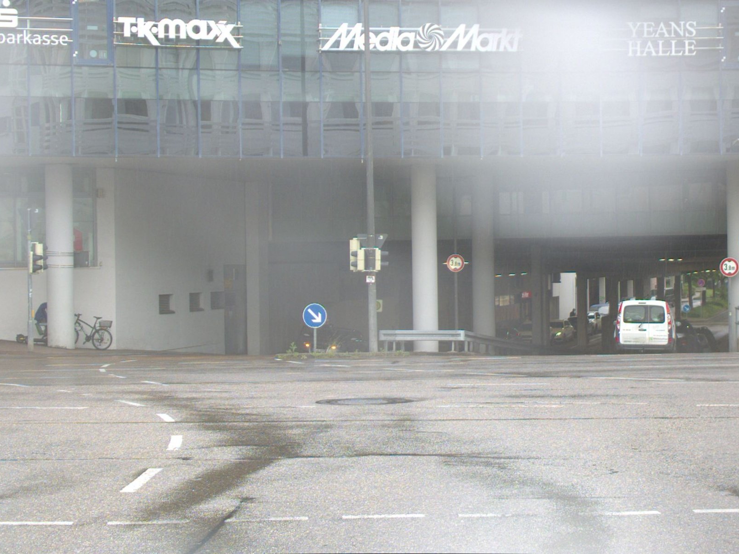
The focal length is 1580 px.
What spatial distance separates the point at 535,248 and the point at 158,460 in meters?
56.0

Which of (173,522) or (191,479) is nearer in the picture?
(173,522)

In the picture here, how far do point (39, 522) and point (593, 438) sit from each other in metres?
6.13

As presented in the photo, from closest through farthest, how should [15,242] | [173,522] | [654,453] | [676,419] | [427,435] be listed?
[173,522] < [654,453] < [427,435] < [676,419] < [15,242]

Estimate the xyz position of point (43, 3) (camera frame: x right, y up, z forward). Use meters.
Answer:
(-9.04, 7.53, 43.92)

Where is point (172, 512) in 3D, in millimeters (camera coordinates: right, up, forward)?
(-1250, -1484, 10057)

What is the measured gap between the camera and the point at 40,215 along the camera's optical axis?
4453 centimetres

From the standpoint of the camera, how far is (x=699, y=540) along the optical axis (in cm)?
878

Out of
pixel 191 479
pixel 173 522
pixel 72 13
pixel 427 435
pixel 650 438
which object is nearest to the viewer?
pixel 173 522

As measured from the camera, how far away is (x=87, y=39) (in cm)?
4426

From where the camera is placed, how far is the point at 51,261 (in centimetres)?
4444

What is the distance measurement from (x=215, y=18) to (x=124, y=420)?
3008cm

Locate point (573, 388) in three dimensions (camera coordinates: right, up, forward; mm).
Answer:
(2796, -1527, 21693)

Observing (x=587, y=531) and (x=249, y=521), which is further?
(x=249, y=521)

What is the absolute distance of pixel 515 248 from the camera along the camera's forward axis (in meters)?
68.8

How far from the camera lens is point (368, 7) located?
46.7 m

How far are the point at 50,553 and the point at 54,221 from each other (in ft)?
136

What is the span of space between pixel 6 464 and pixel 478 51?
3572 cm

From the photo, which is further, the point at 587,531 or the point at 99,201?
the point at 99,201

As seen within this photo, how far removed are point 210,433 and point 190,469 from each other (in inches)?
123

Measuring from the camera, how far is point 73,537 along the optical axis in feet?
29.8

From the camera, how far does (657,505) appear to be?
32.9 feet

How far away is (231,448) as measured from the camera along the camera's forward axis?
14.2 metres
